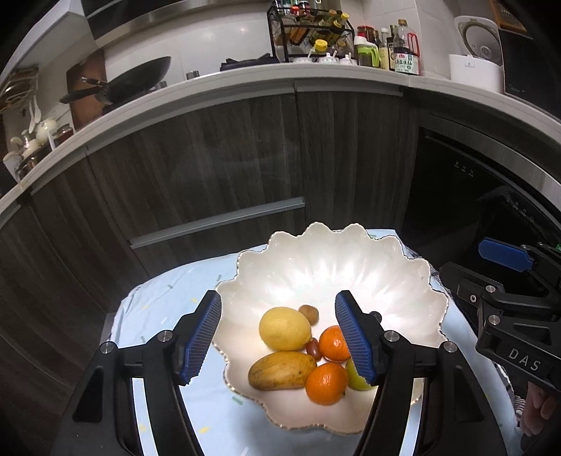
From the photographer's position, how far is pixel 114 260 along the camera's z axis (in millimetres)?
602

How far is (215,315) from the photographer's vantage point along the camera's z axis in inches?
4.15

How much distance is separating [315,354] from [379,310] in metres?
0.116

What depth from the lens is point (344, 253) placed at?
1.055 feet

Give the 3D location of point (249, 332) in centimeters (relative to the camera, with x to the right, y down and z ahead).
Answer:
(-3.6, 11.8, 25.5)

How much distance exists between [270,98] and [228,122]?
0.120 metres

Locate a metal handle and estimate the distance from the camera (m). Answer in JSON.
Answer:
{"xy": [217, 221], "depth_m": 0.619}

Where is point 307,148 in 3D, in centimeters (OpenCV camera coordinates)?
(8.1, -24.5, 54.9)

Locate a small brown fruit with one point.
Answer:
[309, 314]

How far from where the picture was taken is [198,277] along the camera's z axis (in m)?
0.364

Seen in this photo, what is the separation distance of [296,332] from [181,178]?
48.2 centimetres

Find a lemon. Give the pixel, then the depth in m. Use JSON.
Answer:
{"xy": [285, 328], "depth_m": 0.219}

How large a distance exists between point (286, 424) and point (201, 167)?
55.1cm

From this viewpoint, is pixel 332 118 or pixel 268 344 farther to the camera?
pixel 332 118

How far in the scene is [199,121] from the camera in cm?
44.0

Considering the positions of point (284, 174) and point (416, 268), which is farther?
point (284, 174)

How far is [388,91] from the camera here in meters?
0.468

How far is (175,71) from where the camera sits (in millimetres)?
694

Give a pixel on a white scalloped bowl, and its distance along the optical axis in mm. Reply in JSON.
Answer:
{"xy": [350, 266], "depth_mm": 317}

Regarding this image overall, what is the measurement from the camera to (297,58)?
2.000 ft

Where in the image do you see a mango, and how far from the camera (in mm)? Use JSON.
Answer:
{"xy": [280, 370], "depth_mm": 189}

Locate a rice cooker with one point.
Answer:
[477, 52]
